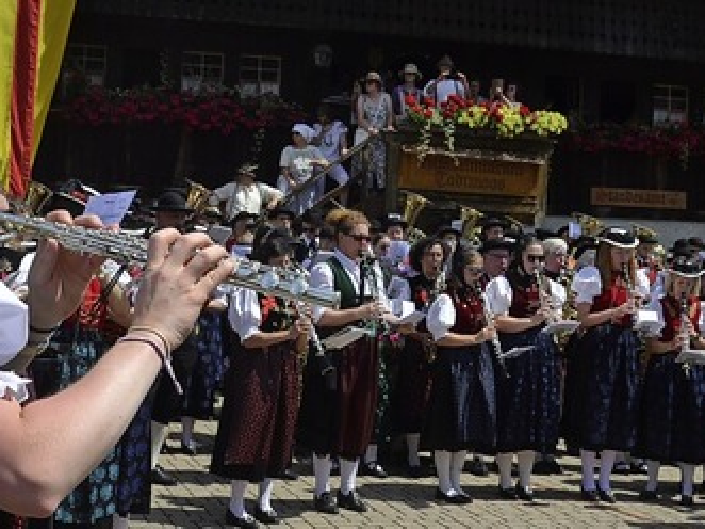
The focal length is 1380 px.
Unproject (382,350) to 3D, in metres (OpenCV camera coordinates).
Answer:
(0.24, 0.70, 11.22)

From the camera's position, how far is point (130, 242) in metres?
2.44

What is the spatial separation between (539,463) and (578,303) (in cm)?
178

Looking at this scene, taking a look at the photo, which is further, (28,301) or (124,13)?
(124,13)

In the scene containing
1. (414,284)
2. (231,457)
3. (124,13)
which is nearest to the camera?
(231,457)

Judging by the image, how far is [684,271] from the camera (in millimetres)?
11230

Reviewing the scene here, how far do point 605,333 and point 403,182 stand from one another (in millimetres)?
6469

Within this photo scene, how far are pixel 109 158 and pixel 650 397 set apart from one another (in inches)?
390

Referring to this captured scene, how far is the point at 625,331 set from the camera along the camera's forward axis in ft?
37.0

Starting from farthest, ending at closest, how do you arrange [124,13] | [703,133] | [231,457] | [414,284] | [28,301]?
1. [703,133]
2. [124,13]
3. [414,284]
4. [231,457]
5. [28,301]

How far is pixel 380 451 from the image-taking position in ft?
38.8

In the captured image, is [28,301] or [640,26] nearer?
[28,301]

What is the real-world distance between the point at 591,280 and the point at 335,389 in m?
2.53

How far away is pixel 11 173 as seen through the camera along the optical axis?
1210 cm

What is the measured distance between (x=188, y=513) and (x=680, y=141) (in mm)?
15225

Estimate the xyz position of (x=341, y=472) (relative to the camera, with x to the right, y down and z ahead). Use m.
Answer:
(-0.08, 1.47, 9.78)

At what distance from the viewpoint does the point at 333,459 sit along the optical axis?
1038 centimetres

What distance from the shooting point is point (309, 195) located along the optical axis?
1824 cm

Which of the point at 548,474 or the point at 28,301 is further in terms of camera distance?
the point at 548,474

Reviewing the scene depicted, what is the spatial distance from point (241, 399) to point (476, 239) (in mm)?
5421

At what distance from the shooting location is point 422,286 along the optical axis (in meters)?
10.8

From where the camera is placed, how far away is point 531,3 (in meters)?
22.1

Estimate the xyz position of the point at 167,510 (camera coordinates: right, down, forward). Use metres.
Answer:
(-1.23, 1.63, 9.07)
